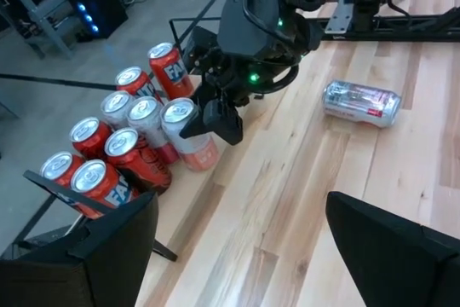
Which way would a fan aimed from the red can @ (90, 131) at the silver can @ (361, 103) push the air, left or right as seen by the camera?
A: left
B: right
B
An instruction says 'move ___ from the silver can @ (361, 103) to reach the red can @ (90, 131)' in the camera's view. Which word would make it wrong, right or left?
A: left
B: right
B
